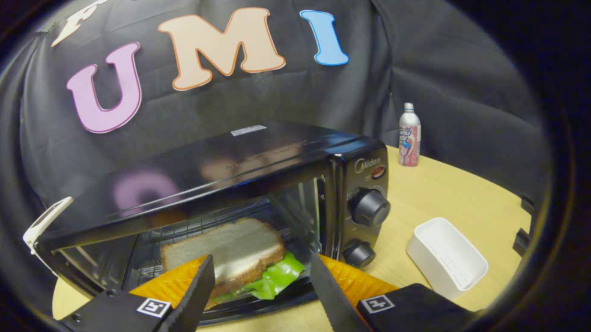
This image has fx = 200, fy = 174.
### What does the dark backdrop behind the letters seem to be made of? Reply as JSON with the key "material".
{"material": "fabric"}

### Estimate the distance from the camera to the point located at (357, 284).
about 8.9 cm

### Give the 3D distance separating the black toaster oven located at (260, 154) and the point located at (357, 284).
about 12.4 cm

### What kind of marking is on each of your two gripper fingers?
A black-and-white square marker

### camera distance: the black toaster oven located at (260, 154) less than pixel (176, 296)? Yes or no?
no

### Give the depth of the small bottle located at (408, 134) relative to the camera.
about 46.0 cm

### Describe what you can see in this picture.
Two gripper fingers with orange parts reach toward an open black toaster oven holding a slice of bread and something leafy green, with a bottle and a white container on the table beside it and colourful letters on the dark cloth behind.

